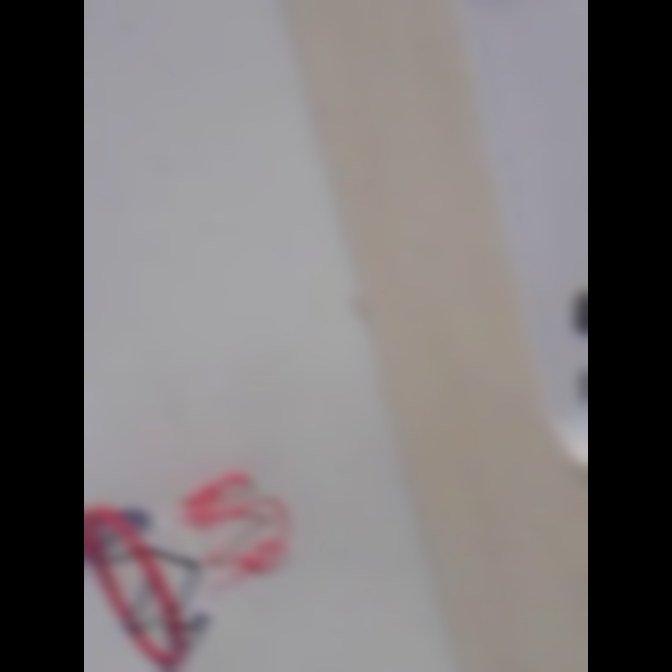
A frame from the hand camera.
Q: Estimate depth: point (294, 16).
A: approx. 68.5 cm
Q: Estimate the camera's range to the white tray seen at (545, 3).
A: approx. 45.9 cm
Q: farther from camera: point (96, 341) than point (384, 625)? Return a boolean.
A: false
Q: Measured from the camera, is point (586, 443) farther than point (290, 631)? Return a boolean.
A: false
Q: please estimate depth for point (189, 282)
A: approx. 69.0 cm
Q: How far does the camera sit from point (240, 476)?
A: approx. 72.6 cm
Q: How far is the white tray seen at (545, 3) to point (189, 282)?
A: approx. 31.3 cm
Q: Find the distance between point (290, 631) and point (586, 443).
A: approx. 30.5 cm
